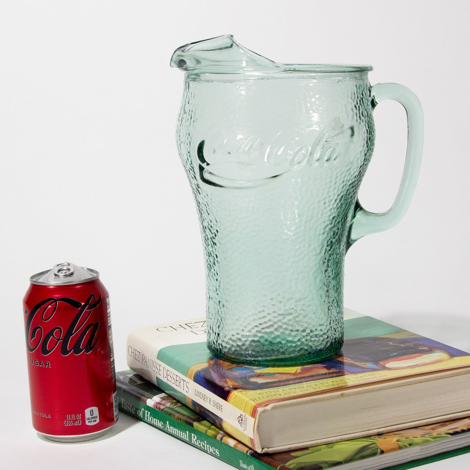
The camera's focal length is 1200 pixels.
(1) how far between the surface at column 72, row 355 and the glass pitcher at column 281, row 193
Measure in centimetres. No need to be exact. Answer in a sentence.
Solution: The actual distance between the surface at column 72, row 355 and the glass pitcher at column 281, row 193 is close to 19 centimetres.
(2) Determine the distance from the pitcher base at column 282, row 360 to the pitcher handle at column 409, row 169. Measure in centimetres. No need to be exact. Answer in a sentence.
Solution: The distance separating the pitcher base at column 282, row 360 and the pitcher handle at column 409, row 169 is roughly 17 centimetres.
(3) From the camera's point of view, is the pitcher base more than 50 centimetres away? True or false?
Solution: True.
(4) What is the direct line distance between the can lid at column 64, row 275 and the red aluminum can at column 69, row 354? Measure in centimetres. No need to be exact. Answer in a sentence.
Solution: Measured in 3D, the distance from the can lid at column 64, row 275 to the red aluminum can at column 69, row 354 is 6 centimetres.
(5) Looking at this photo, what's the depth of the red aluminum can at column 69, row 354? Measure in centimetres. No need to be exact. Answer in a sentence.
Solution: The z-distance from the camera to the red aluminum can at column 69, row 354 is 84 centimetres.
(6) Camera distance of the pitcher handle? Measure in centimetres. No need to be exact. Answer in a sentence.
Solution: From the lens, the pitcher handle is about 90 centimetres away.
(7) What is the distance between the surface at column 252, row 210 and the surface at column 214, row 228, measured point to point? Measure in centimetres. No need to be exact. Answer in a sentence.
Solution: The Euclidean distance from the surface at column 252, row 210 to the surface at column 214, row 228 measures 4 centimetres.
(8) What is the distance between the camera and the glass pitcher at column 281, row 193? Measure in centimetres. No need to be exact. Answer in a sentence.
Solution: In camera coordinates, the glass pitcher at column 281, row 193 has a depth of 84 centimetres.
